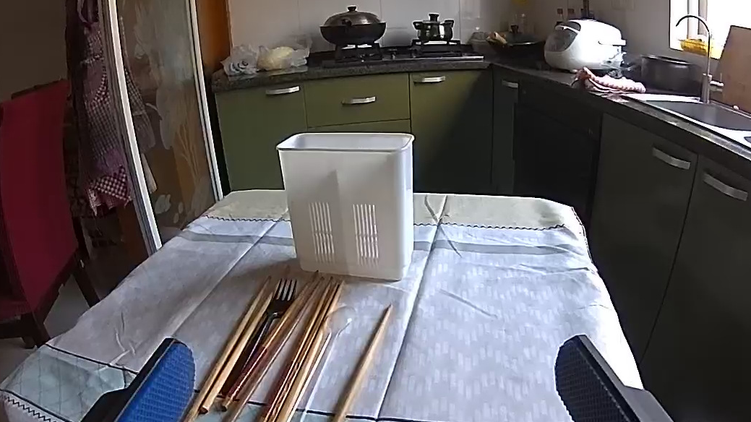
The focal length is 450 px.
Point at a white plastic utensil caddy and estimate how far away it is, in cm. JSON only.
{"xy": [346, 184], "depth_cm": 47.0}
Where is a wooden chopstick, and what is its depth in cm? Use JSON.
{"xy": [374, 340], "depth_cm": 41.7}
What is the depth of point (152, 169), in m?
1.206
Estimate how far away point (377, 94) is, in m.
1.938
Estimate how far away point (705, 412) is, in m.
0.741
